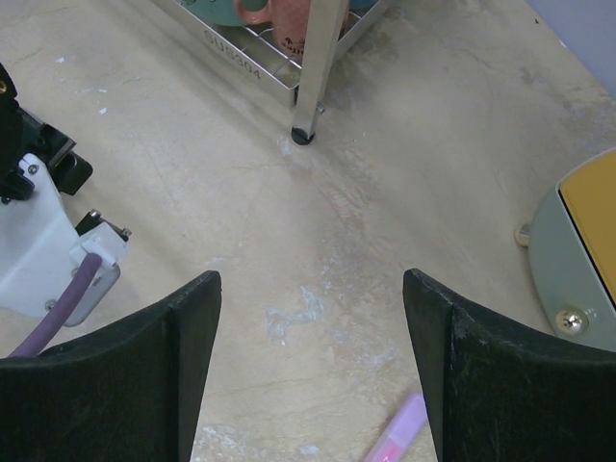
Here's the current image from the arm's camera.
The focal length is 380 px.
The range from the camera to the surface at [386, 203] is 379 millimetres.
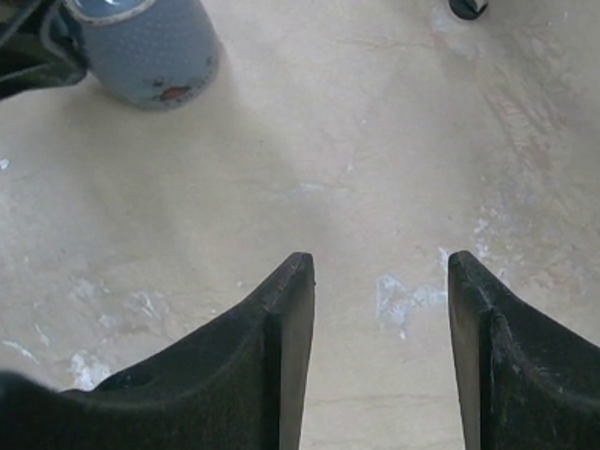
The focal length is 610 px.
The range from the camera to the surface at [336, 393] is 335 millimetres.
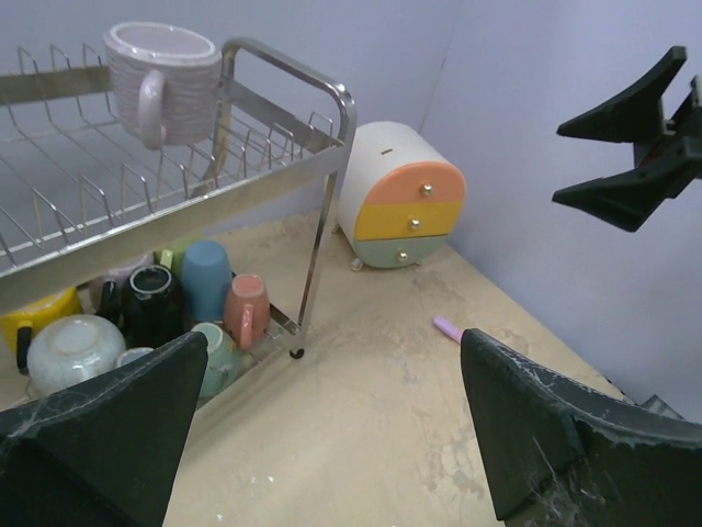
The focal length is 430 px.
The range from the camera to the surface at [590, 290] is 833 millimetres.
